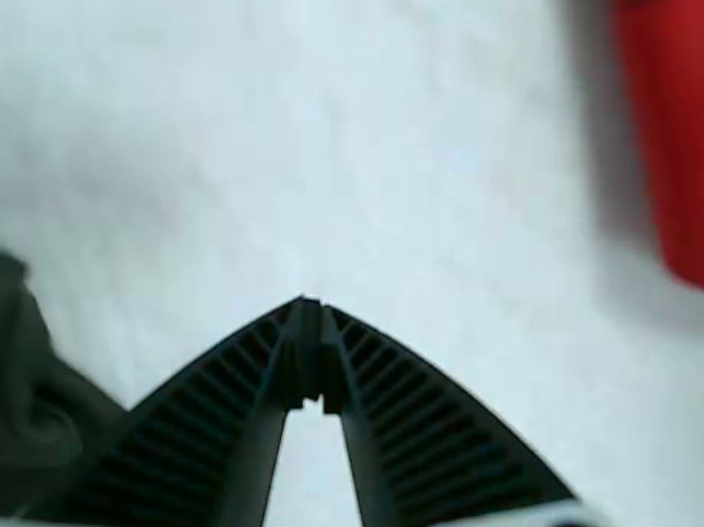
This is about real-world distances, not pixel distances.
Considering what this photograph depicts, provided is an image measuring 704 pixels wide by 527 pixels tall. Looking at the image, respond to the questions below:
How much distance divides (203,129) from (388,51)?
0.160ft

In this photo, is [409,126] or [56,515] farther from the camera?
[409,126]

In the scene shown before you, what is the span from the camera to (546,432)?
187mm

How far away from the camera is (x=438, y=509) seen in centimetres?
8.6

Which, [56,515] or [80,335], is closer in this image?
[56,515]

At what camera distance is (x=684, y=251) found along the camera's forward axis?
166 millimetres

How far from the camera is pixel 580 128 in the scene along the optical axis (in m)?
0.164

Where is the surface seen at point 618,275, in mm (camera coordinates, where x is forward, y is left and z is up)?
(174, -67, -3)

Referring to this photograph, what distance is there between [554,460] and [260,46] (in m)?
0.132

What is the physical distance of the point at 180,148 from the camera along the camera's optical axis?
17.1cm

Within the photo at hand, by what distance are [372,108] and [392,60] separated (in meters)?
0.012

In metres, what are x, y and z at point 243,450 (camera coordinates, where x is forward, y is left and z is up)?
(0.095, 0.015, -0.025)

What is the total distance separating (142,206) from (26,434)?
0.202ft

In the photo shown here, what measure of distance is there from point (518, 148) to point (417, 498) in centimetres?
10.3

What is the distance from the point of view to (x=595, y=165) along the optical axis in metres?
0.166

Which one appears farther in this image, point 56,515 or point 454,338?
point 454,338

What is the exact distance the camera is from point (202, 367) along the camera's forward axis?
0.110 meters

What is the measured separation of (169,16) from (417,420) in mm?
115

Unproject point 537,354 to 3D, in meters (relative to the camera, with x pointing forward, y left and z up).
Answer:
(0.181, -0.048, -0.023)

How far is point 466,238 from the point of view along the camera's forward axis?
0.569ft

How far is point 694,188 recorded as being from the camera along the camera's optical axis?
15.9 centimetres
